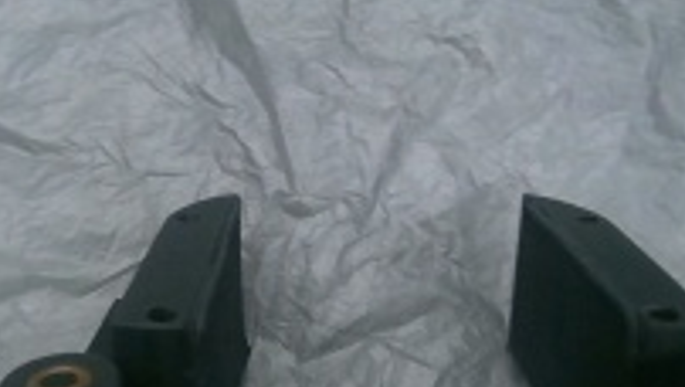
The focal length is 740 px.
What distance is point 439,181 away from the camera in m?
0.144

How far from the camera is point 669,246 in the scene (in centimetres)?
14.3

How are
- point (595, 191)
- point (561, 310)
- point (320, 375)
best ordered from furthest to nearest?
point (595, 191), point (320, 375), point (561, 310)

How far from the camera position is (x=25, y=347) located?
128 mm

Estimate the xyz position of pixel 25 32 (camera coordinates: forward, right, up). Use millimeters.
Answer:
(151, -66, 34)

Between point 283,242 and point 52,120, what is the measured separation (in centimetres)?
5.3

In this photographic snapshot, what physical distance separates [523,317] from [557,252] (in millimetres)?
15

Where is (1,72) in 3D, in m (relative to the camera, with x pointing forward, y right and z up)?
(0.148, -0.070, 0.025)

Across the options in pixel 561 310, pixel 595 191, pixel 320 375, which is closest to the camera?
pixel 561 310

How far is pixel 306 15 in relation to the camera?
15.7cm

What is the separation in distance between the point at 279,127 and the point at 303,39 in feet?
0.071

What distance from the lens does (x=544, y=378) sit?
9.4 cm

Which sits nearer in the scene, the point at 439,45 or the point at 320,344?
the point at 320,344

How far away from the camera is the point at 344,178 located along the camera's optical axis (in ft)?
0.468

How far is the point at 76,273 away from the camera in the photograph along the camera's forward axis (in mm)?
134

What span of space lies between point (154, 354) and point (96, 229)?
71 mm

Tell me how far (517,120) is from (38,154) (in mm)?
95

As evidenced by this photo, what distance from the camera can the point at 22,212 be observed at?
138 millimetres

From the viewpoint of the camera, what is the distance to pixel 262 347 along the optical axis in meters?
0.121

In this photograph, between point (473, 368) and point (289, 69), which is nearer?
point (473, 368)

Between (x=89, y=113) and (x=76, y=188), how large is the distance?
0.016m

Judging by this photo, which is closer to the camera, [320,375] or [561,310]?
[561,310]

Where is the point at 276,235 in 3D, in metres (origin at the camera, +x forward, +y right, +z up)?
(0.135, -0.012, -0.008)
